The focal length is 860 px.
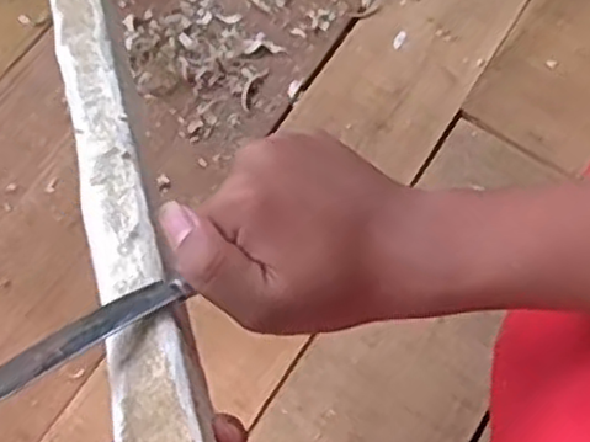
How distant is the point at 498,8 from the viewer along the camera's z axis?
704mm

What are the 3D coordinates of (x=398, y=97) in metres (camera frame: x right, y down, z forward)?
(0.078, -0.095, 0.662)

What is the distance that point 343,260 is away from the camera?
360 mm

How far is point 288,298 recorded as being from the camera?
35.6 centimetres

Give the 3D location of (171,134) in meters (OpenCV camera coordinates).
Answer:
(-0.094, -0.066, 0.649)

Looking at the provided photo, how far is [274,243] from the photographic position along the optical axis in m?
0.35

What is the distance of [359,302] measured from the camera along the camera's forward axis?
36.8 centimetres

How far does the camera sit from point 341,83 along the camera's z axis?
0.67 m

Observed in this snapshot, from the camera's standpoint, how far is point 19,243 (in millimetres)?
610

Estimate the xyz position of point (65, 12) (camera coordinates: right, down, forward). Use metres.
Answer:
(-0.137, -0.124, 0.503)

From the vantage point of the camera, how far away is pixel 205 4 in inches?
27.13

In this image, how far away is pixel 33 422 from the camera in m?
0.56
